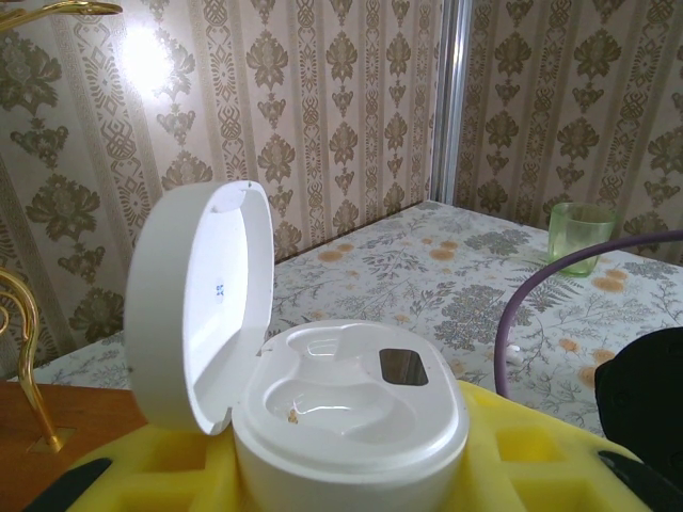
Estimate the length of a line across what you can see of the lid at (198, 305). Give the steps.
True size ≈ 3.5 cm
Endpoints: (189, 429), (207, 184)
Size in the image = √((207 - 189)² + (429 - 184)²) = 246 px
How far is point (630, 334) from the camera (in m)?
0.48
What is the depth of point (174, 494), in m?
0.06
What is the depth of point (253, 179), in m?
0.60
